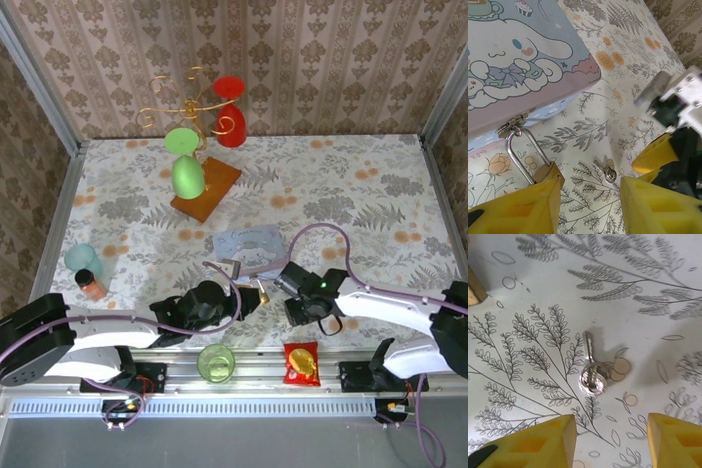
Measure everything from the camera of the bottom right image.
**aim check on the key @ [591, 365], tolerance 0.01 m
Yes or no?**
No

**how far ahead of the gripper tips is the key @ [591, 365] along its axis**
Approximately 0.018 m

